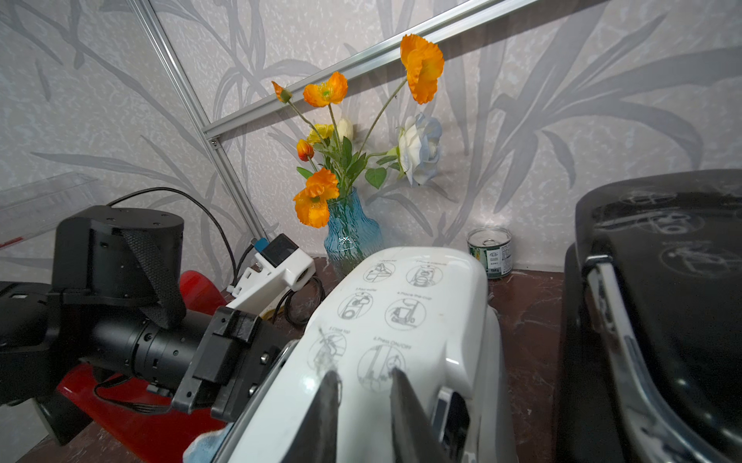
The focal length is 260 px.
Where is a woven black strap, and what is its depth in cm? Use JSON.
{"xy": [166, 312], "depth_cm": 20.6}
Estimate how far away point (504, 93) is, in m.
0.398
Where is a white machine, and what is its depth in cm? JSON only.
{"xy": [408, 317], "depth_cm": 14.3}
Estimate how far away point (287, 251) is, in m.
0.258
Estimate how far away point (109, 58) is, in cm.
60.5
